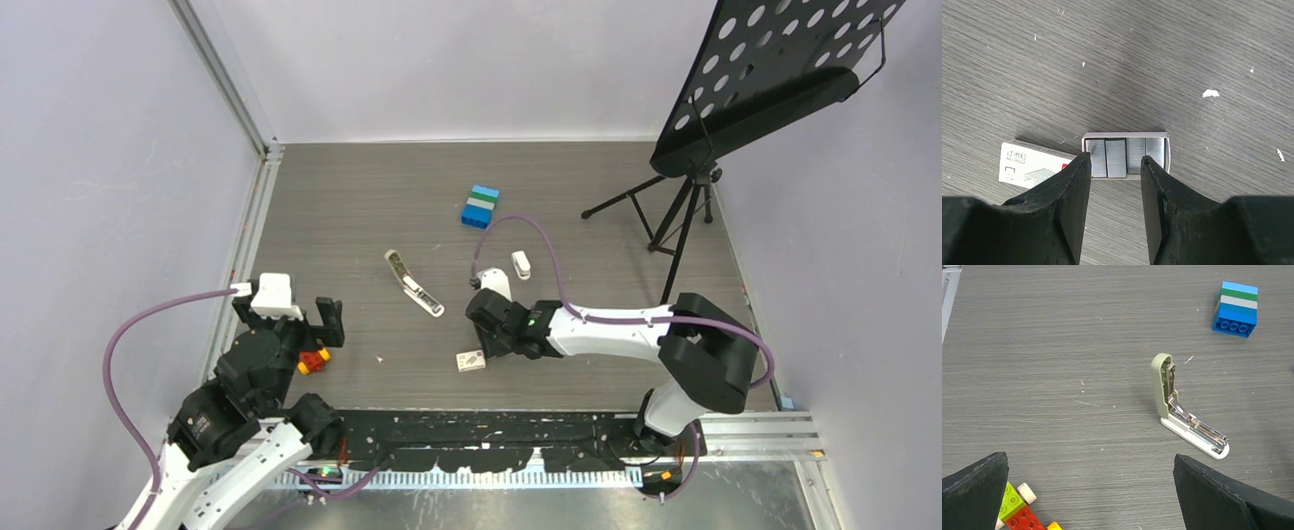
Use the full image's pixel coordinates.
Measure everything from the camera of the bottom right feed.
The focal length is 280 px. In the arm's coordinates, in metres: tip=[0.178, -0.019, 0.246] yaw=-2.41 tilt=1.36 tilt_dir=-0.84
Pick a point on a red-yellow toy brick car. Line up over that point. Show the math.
Red-yellow toy brick car: at (1030, 528)
Where the gripper would land: (1091, 526)
Gap right in the picture ≈ -0.071 m
Gap up in the picture ≈ -0.007 m
Picture right, in the arm's axes = (cos(yaw), sin(yaw)) = (cos(-2.41), sin(-2.41)) = (-0.744, -0.668)
Picture up, in the arm's axes = (-sin(yaw), cos(yaw)) = (0.668, -0.744)
Move = gap right * picture right + gap up * picture up = -0.071 * (-0.744, -0.668) + (-0.007) * (0.668, -0.744) = (0.048, 0.053) m
New position = tip + move = (0.178, -0.019) + (0.048, 0.053) = (0.226, 0.034) m
Length of the move = sqrt(0.048^2 + 0.053^2) = 0.072 m
Already lined up (within 0.02 m)? 0.072 >= 0.02, so no
